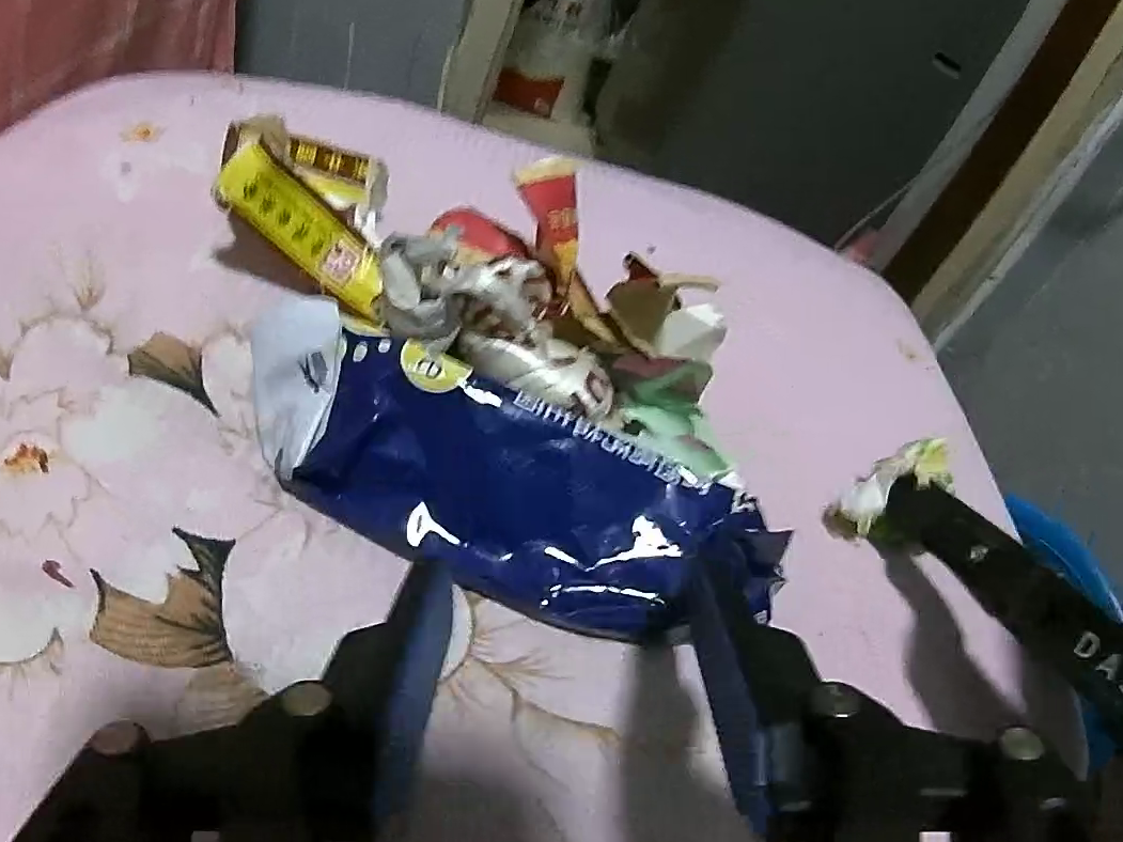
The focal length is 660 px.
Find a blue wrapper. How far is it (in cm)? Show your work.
Position in the image: (546, 514)
Endpoints: (461, 584), (543, 402)
Span in the image = √((543 - 461)² + (584 - 402)²) = 200 px
True span ≈ 4.2 cm
Depth = focal length · true span / span in the image = 660 · 4.2 / 200 = 13.9 cm
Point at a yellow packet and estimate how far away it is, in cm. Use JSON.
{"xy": [261, 190], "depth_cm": 15.9}
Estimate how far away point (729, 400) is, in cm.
21.7
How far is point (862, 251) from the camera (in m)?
1.139
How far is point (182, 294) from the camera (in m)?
0.163
